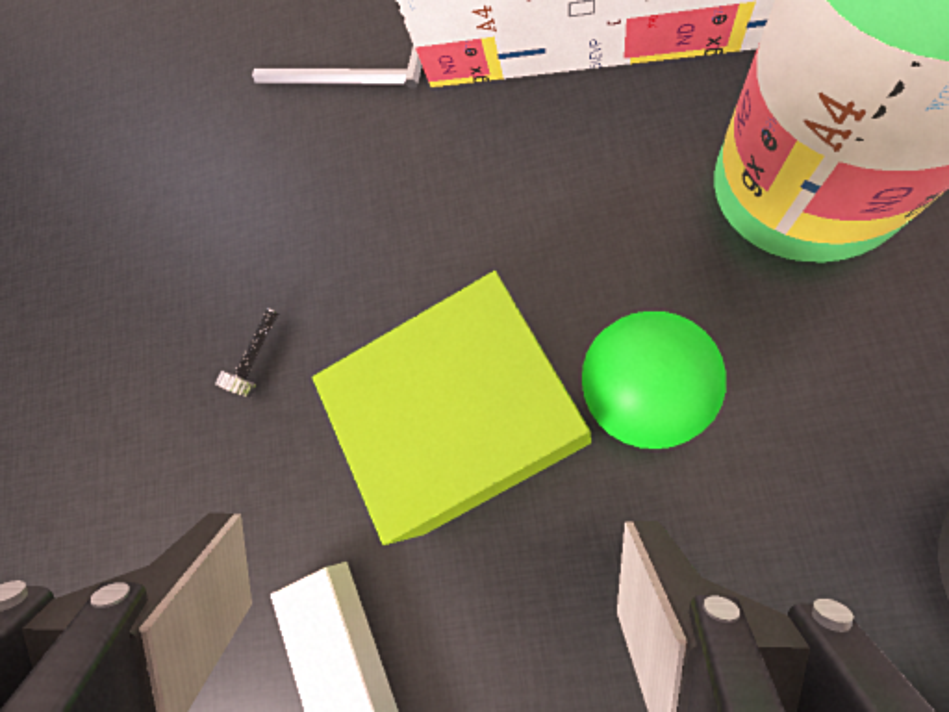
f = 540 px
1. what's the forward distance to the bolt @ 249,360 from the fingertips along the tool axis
118 mm along the approach axis.
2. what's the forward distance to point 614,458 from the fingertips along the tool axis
83 mm along the approach axis.
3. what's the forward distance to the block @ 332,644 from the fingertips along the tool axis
54 mm along the approach axis.
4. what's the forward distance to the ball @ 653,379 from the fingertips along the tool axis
54 mm along the approach axis.
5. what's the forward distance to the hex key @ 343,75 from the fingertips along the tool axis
181 mm along the approach axis.
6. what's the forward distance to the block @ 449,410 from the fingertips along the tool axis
62 mm along the approach axis.
